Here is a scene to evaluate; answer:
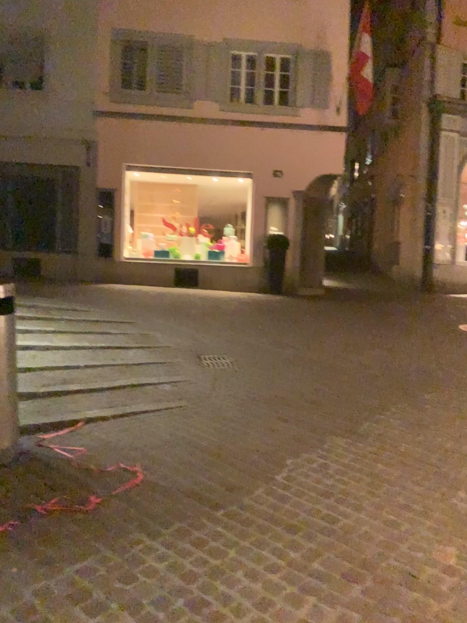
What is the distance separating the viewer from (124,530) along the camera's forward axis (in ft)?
8.93

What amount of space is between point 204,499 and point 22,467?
4.16 ft

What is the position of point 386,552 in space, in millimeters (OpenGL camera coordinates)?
(754, -1211, -2535)

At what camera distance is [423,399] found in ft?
15.4

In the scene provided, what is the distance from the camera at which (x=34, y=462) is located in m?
3.45

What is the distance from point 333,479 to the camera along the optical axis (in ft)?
10.7

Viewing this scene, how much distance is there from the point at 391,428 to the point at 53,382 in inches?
118

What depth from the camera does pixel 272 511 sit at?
290cm

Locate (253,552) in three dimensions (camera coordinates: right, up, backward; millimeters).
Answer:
(100, -1210, -2533)

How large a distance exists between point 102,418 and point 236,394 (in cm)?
127

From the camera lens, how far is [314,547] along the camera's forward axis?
2.57m

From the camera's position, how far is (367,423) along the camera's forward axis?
4.18 m

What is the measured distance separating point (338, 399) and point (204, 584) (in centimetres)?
271

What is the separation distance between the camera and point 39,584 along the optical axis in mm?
2328

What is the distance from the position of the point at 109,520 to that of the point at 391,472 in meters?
1.79

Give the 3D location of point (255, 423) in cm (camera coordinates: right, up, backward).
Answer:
(18, -96, -419)

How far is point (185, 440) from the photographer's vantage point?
12.6 feet
